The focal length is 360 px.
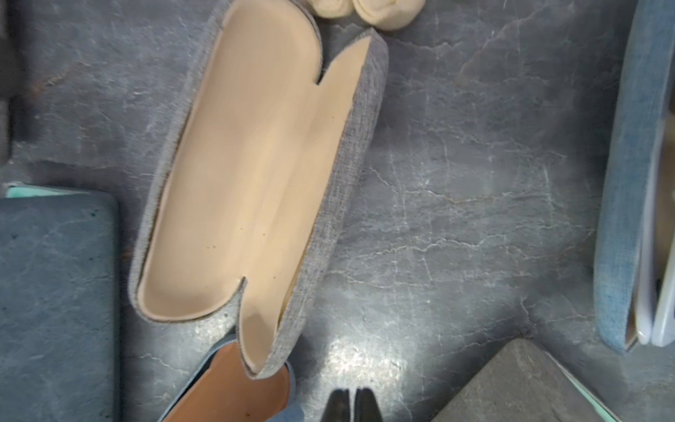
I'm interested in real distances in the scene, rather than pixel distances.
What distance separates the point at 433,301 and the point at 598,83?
134mm

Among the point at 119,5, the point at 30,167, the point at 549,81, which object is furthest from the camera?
the point at 30,167

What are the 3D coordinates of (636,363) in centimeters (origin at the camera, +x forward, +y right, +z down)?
(18.9, 16.0, 7.6)

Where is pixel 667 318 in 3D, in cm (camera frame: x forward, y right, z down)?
(14.4, 13.4, 4.1)

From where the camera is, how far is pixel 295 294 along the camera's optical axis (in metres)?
0.15

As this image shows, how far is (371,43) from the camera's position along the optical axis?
0.15m

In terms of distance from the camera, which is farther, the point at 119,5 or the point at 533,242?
the point at 119,5

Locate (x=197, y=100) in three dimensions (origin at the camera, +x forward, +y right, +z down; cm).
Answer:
(16.1, -6.2, -4.6)

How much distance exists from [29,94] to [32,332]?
0.456 ft

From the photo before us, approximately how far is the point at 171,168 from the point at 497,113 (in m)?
0.16

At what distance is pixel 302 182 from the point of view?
0.591ft

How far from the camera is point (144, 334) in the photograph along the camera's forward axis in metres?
0.23

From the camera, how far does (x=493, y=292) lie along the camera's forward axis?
19.6 centimetres

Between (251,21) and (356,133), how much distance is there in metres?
0.07

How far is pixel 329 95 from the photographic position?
0.17m

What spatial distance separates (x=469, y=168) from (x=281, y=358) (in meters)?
0.13

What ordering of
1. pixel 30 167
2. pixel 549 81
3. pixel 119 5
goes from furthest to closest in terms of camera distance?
1. pixel 30 167
2. pixel 119 5
3. pixel 549 81

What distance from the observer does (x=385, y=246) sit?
0.20 meters

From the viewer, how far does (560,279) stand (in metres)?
0.19

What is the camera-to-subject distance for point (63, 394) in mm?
193

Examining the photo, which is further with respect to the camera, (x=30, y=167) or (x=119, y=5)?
(x=30, y=167)

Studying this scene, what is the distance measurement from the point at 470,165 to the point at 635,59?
7.7 cm

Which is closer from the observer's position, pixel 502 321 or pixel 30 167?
pixel 502 321
